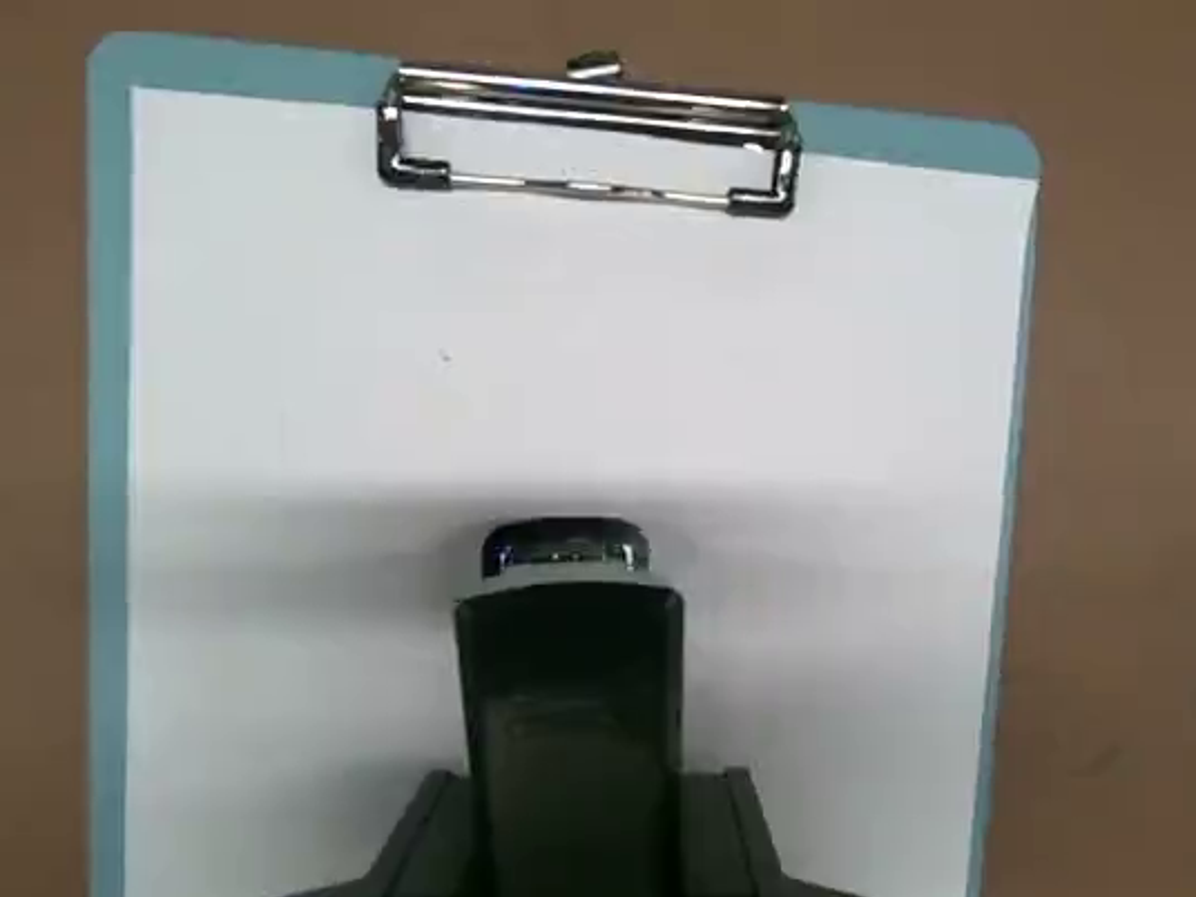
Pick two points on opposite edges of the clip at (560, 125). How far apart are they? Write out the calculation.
Actual size ≈ 9.7 cm
Opposite edges: (376, 110), (802, 145)
Apparent size = √((802 - 376)² + (145 - 110)²) = 427 px
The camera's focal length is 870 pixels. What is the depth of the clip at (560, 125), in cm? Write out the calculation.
Depth = focal length · actual size / apparent size = 870 · 9.7 / 427 = 19.8 cm
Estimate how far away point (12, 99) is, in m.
0.184
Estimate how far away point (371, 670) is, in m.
0.203
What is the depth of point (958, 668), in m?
0.223
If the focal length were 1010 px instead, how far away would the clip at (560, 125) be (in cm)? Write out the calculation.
Depth = focal length · actual size / apparent size = 1010 · 9.7 / 427 = 22.9 cm
